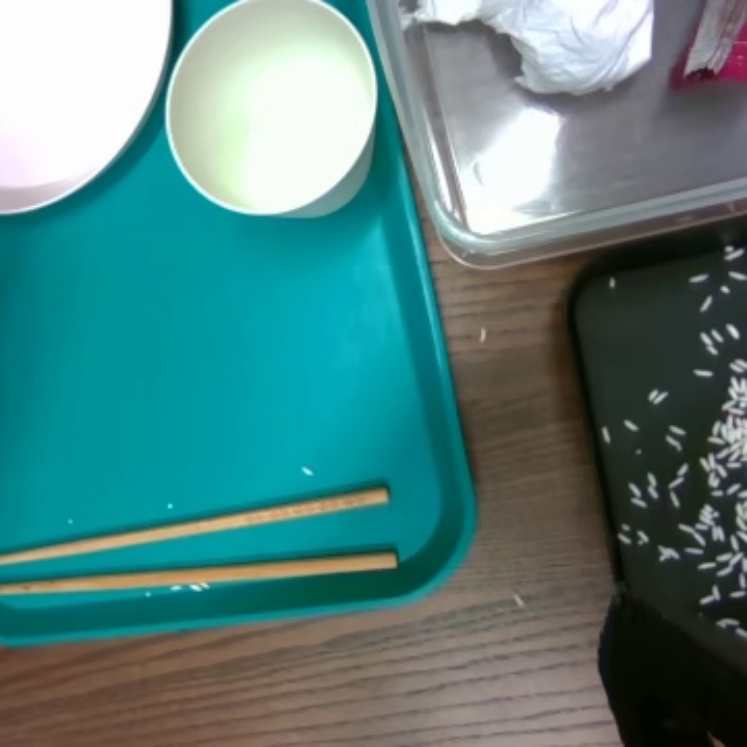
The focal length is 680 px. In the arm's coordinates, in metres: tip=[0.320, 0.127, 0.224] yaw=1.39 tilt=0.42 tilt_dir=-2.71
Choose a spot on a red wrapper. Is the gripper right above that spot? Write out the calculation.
Red wrapper: pixel (741, 48)
Where the gripper would land: (399, 403)
Gap right in the image ≈ 0.117 m
Gap up in the image ≈ 0.134 m
Image right, in the arm's axes = (cos(yaw), sin(yaw)) = (cos(1.39), sin(1.39)) = (0.180, 0.984)
Image up, in the arm's axes = (-sin(yaw), cos(yaw)) = (-0.984, 0.180)
Move = gap right × image right + gap up × image up = 0.117 × (0.180, 0.984) + 0.134 × (-0.984, 0.180) = (-0.111, 0.139) m
Target = tip + move = (0.320, 0.127) + (-0.111, 0.139) = (0.209, 0.266) m
Length of the move = √((-0.111)² + 0.139²) = 0.178 m
Lined up (within 0.02 m)? 0.178 ≥ 0.02, so no
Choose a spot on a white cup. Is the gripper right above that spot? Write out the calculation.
White cup: pixel (274, 86)
Where the gripper would land: (399, 403)
Gap right in the image ≈ -0.041 m
Gap up in the image ≈ 0.124 m
Image right, in the arm's axes = (cos(yaw), sin(yaw)) = (cos(1.39), sin(1.39)) = (0.180, 0.984)
Image up, in the arm's axes = (-sin(yaw), cos(yaw)) = (-0.984, 0.180)
Move = gap right × image right + gap up × image up = -0.041 × (0.180, 0.984) + 0.124 × (-0.984, 0.180) = (-0.129, -0.018) m
Target = tip + move = (0.320, 0.127) + (-0.129, -0.018) = (0.191, 0.109) m
Length of the move = √((-0.129)² + (-0.018)²) = 0.130 m
Lined up (within 0.02 m)? 0.130 ≥ 0.02, so no
